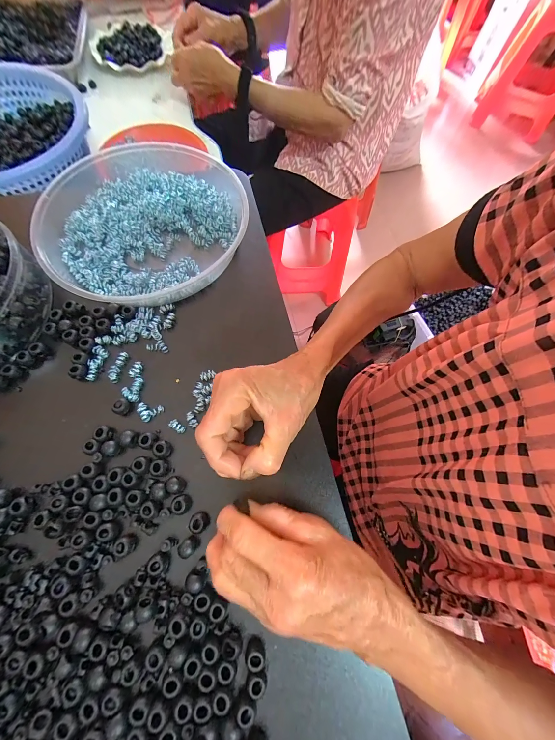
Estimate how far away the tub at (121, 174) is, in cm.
33.3
